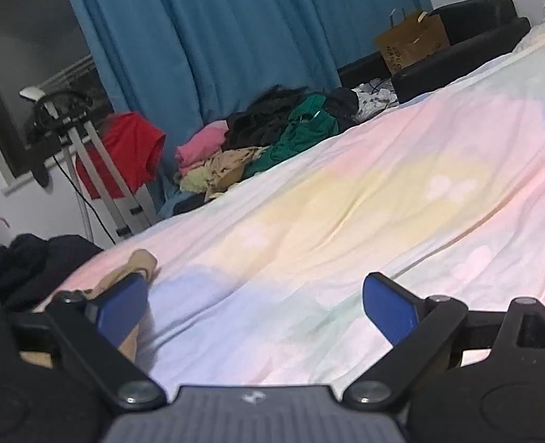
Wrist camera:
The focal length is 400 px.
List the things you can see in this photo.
There is a pastel sheet on a bed, a heap of clothes, a blue curtain, a brown box, some tan fabric and black gripper fingers.
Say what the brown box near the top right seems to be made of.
It seems to be made of cardboard.
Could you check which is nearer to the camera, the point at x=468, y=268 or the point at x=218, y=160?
That would be the point at x=468, y=268.
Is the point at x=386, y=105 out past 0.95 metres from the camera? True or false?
true
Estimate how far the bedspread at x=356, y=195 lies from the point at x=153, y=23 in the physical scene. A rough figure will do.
The distance is about 1.4 metres.
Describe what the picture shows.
A gripper's camera looks across a bed with a softly coloured cover, with piled clothing along its far edge and a curtain hanging behind.
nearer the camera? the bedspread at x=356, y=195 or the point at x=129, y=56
The bedspread at x=356, y=195 is closer to the camera.
